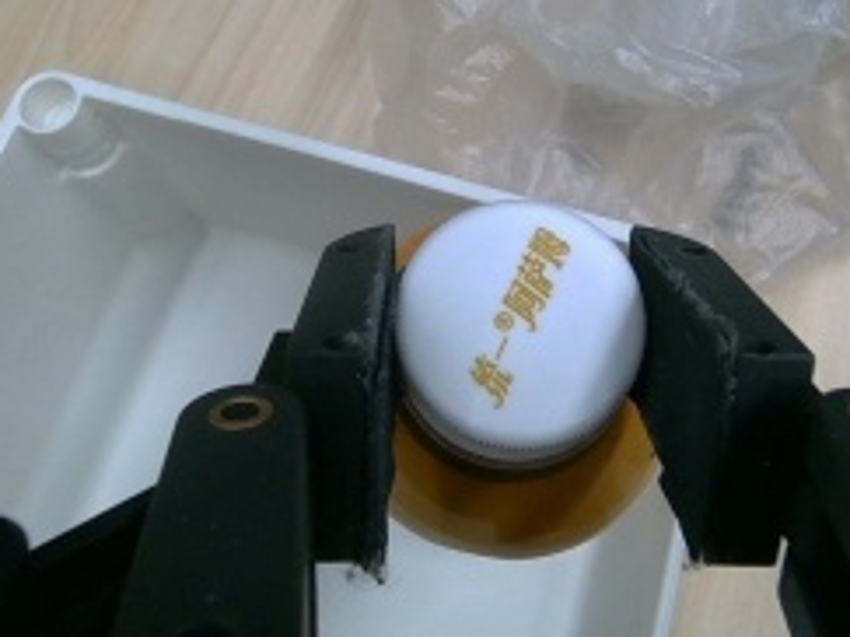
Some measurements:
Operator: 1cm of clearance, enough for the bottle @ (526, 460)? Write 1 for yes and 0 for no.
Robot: 0
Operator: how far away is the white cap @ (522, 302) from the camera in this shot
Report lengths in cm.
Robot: 9.0cm
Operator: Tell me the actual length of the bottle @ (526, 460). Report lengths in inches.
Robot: 1.8in
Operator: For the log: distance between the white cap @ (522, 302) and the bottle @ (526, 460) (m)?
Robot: 0.019m
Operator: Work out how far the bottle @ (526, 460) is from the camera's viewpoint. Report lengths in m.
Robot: 0.091m
